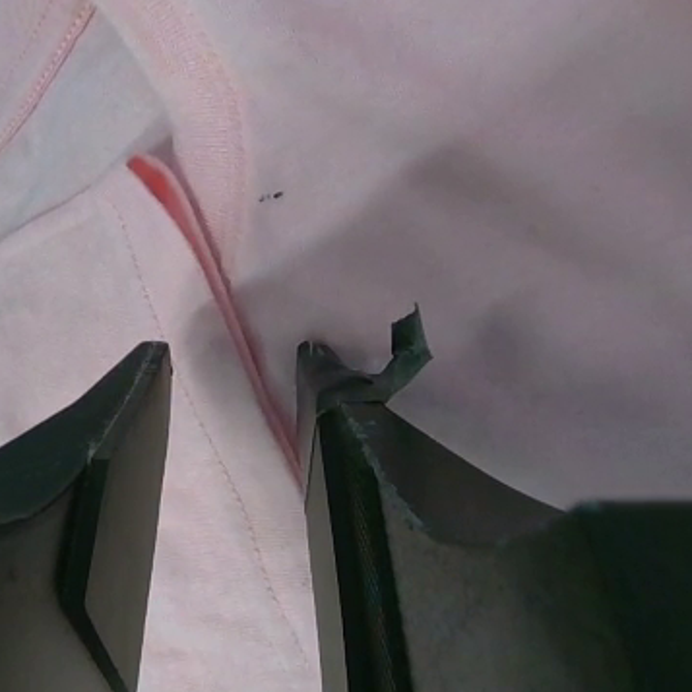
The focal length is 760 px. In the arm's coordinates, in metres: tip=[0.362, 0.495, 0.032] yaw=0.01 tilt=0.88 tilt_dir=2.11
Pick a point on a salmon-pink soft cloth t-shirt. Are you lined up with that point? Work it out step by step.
Salmon-pink soft cloth t-shirt: pixel (316, 68)
Going straight down, the gripper lands at: (257, 347)
Gap right in the image ≈ 0.014 m
Gap up in the image ≈ 0.056 m
Image right, in the arm's axes = (cos(yaw), sin(yaw)) = (cos(0.01), sin(0.01)) = (1.000, 0.010)
Image up, in the arm's axes = (-sin(yaw), cos(yaw)) = (-0.010, 1.000)
Move = gap right × image right + gap up × image up = 0.014 × (1.000, 0.010) + 0.056 × (-0.010, 1.000) = (0.013, 0.056) m
New position = tip + move = (0.362, 0.495) + (0.013, 0.056) = (0.375, 0.551) m
Length of the move = √(0.013² + 0.056²) = 0.057 m
Lined up (within 0.02 m)? 0.057 ≥ 0.02, so no
